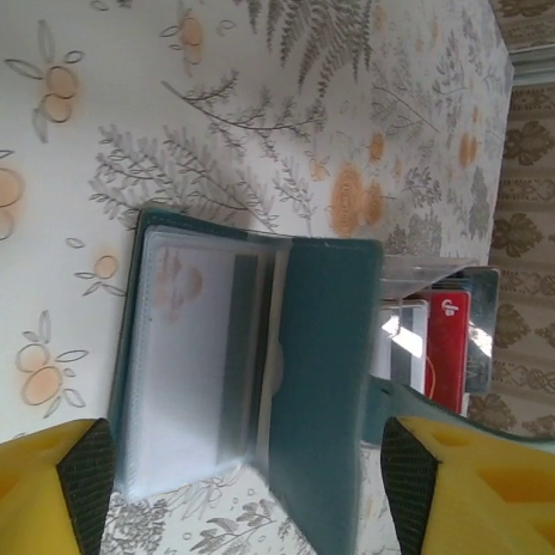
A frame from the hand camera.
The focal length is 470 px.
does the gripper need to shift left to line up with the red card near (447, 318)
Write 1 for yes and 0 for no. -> 0
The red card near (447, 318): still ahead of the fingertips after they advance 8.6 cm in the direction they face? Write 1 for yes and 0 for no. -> 1
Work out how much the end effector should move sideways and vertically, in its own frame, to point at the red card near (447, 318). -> right by 12.7 cm, down by 8.1 cm
